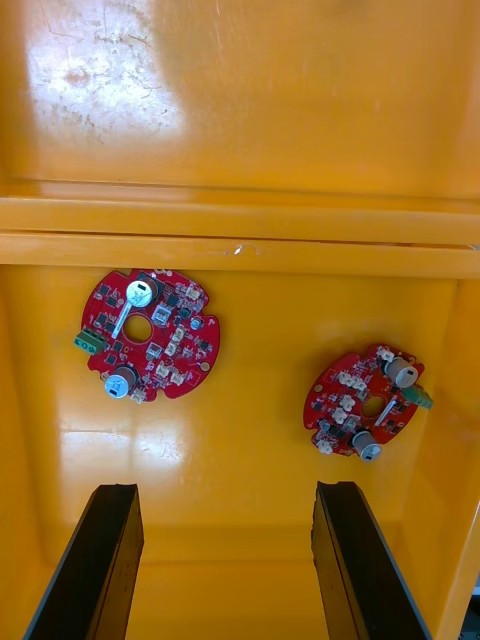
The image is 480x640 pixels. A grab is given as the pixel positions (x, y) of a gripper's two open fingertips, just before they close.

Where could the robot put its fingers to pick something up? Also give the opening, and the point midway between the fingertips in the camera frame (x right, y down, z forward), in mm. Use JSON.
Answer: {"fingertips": [[302, 442], [354, 337]], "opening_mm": 90, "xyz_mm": [69, 59, 281]}

